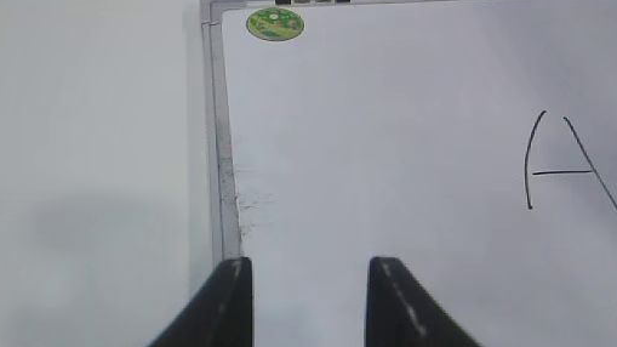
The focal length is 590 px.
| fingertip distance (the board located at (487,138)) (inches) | 15.2 |
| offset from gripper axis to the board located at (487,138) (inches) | right 5.7 and down 3.6 |
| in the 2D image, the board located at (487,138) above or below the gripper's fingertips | above |
